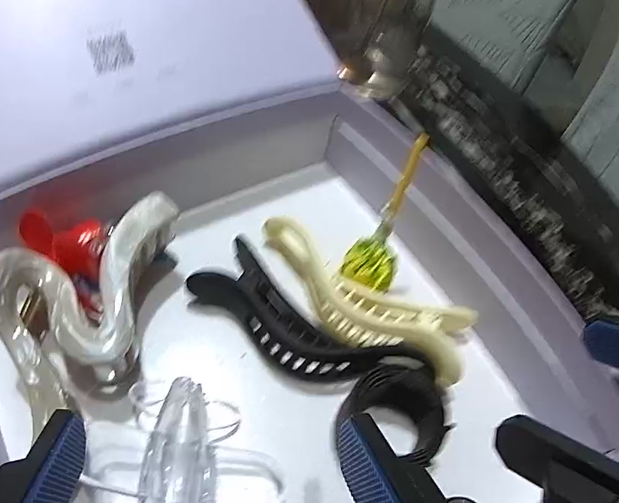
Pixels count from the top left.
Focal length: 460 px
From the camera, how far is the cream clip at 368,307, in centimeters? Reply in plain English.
Seen from the camera, the cream clip at 368,307 lies at a depth of 19.9 cm.
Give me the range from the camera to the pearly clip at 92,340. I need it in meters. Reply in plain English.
The pearly clip at 92,340 is at a depth of 0.145 m.
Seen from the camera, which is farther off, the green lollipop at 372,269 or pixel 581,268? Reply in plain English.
In terms of distance to the camera, between the green lollipop at 372,269 and pixel 581,268 the larger belongs to pixel 581,268.
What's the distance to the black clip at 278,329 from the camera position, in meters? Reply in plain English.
The black clip at 278,329 sits 0.181 m from the camera.
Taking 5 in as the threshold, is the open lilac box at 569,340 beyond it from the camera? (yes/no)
Yes
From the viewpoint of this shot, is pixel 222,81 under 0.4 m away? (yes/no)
Yes
